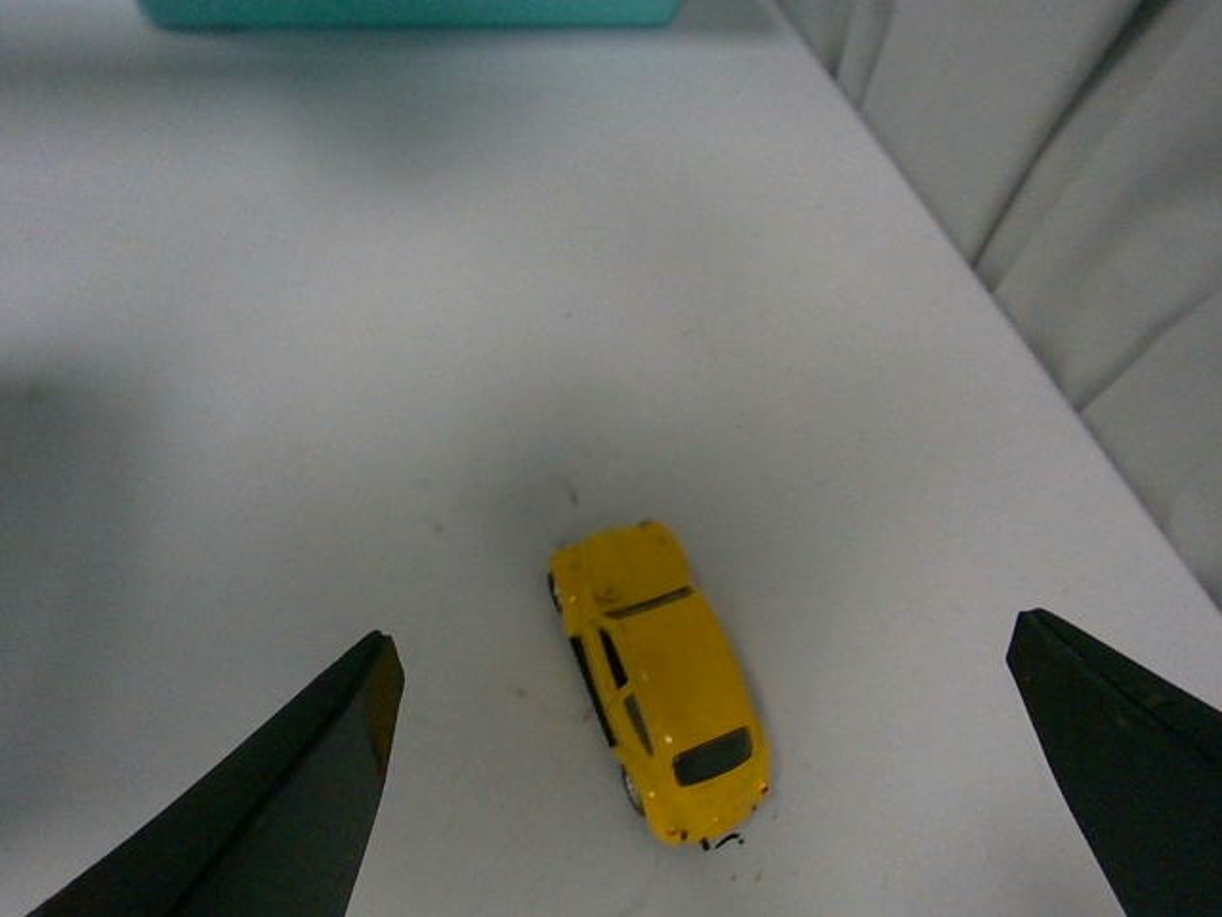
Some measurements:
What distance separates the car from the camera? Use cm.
22.5 centimetres

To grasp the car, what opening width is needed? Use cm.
4.8 centimetres

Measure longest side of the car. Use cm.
10.2 centimetres

